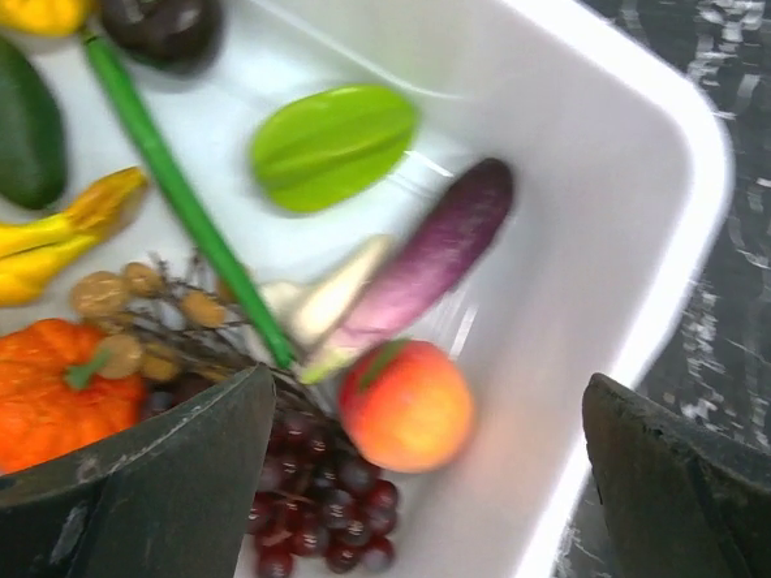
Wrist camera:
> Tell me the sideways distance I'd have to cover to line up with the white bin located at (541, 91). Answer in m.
right: 0.051 m
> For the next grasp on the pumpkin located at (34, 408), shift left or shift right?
left
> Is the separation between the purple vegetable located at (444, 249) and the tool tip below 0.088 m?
no
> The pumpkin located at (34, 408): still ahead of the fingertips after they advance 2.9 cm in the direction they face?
yes
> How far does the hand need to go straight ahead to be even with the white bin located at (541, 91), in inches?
about 6.4 in
